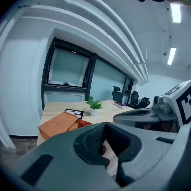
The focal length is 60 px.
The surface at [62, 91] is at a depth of 109.6 cm.
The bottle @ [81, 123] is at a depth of 32.4 cm.
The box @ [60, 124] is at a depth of 31.8 cm.
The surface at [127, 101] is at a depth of 300.8 cm.
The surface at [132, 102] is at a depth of 240.8 cm.
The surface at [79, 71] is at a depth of 129.3 cm.
